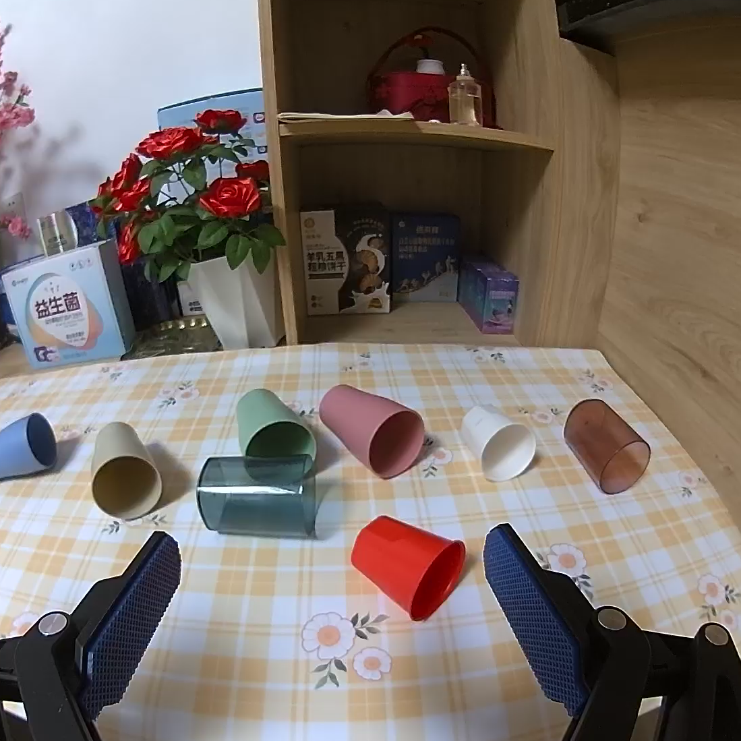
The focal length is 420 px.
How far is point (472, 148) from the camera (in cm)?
70.7
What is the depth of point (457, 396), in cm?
53.0
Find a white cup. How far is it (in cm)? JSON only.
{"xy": [499, 443], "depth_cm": 40.5}
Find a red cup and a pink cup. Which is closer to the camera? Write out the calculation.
Red cup: at (408, 565), depth ≈ 26.3 cm
Pink cup: at (373, 431), depth ≈ 37.5 cm
Comparison: 26.3 < 37.5
Closer: red cup
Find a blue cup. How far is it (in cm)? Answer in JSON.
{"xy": [17, 447], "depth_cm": 39.8}
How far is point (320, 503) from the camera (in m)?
0.389
